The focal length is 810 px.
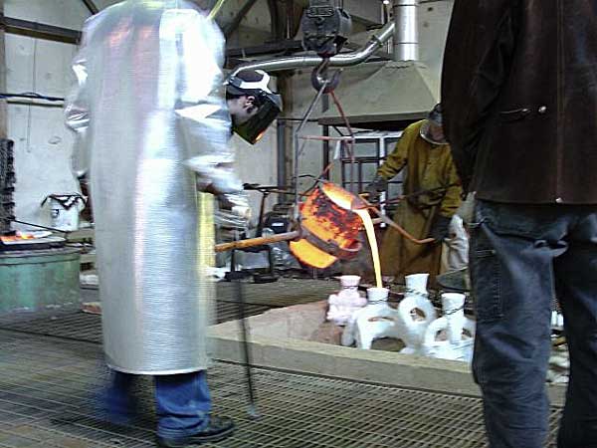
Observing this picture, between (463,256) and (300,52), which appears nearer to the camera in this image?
(463,256)

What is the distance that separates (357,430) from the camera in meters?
2.86

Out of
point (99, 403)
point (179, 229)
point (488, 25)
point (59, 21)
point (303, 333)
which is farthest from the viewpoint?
point (59, 21)

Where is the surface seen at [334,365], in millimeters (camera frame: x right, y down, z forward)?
(162, 631, 3605)

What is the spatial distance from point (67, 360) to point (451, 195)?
115 inches

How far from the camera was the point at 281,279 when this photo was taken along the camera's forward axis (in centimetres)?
723

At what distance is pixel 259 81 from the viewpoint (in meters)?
3.03

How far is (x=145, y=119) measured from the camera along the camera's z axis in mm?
2602

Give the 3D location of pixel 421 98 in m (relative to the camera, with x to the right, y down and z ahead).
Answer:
(1.31, -1.34, 8.61)

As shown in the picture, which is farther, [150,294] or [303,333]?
[303,333]

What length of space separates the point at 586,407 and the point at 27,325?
4.01 m

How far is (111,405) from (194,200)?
89cm

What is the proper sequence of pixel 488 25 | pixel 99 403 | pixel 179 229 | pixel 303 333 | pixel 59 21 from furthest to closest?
1. pixel 59 21
2. pixel 303 333
3. pixel 99 403
4. pixel 179 229
5. pixel 488 25

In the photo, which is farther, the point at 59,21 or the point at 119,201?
the point at 59,21

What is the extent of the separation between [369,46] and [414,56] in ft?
1.75

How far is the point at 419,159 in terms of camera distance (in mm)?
6008

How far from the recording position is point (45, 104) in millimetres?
9500

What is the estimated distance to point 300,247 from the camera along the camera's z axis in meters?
4.76

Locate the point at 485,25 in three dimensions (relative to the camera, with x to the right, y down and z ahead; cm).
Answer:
(41, -44, 178)

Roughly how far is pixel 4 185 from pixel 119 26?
605 cm

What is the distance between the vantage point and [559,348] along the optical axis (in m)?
3.76

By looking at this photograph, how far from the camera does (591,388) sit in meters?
1.91

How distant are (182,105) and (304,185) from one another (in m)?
9.56
